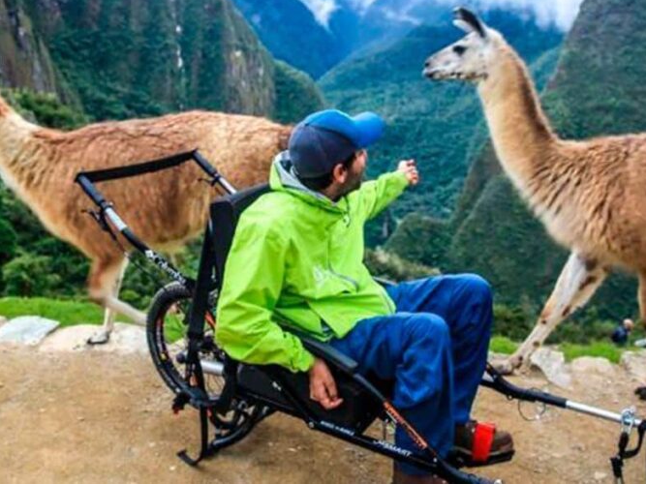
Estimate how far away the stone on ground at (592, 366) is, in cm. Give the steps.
Opposite edges: (570, 362), (614, 367)
Actual span ≈ 29.7 cm
Span in the image = √((614 - 570)² + (367 - 362)²) = 44 px
Focal length ≈ 750 px
Distance from the camera = focal length × actual span / span in the image = 750 × 29.7 / 44 = 506.2 cm
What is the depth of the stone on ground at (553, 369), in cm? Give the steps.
Opposite edges: (533, 352), (570, 385)
Actual span ≈ 32.5 cm
Span in the image = √((570 - 533)² + (385 - 352)²) = 50 px
Distance from the camera = focal length × actual span / span in the image = 750 × 32.5 / 50 = 487.5 cm
